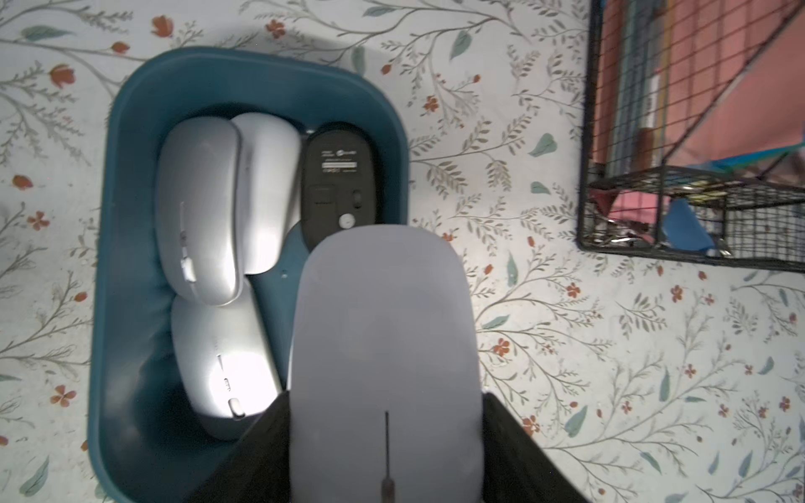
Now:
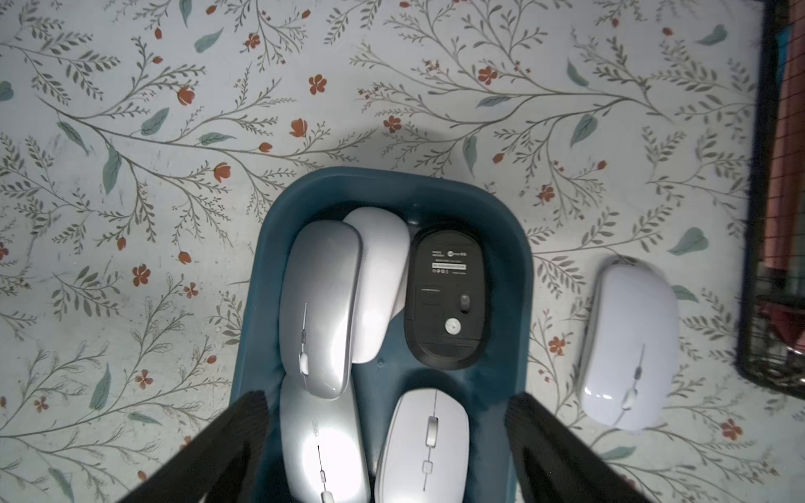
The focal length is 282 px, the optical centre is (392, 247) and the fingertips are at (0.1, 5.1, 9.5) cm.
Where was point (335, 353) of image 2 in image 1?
[222, 252]
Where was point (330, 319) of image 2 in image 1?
[212, 217]
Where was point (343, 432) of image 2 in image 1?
[246, 340]
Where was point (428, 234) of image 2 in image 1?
[317, 135]
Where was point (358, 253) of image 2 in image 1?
[237, 145]
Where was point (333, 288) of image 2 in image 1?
[211, 182]
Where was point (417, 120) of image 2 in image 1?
[303, 27]
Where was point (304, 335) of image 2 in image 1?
[184, 238]
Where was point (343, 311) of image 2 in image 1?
[225, 207]
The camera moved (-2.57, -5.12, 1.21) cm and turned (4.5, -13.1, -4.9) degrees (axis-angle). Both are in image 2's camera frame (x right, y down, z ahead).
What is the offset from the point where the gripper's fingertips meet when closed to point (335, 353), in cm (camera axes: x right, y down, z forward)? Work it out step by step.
In image 1: (222, 252)
Lens distortion: small, but non-square pixels can throw off triangulation
Estimated depth ≈ 17.1 cm
Right of the camera ≈ -3.5 cm
Down from the camera ≈ 6.0 cm
From the fingertips = (right, down, depth) - fingertips = (-3.5, 6.0, 17.1) - (0.1, 5.1, 9.5) = (-3.6, 0.9, 7.6) cm
Would closing now pinch that exact spot? no
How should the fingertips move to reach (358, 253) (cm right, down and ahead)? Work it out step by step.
In image 1: (237, 145)
Lens distortion: small, but non-square pixels can throw off triangulation
Estimated depth ≈ 17.3 cm
Right of the camera = (x - centre x) * depth / focal length = (358 - 392) * 17.3 / 282 = -2.1 cm
Down from the camera = (y - centre y) * depth / focal length = (253 - 247) * 17.3 / 282 = 0.4 cm
From the fingertips = (right, down, depth) - fingertips = (-2.1, 0.4, 17.3) - (0.1, 5.1, 9.5) = (-2.2, -4.7, 7.8) cm
Would closing now pinch that exact spot? no
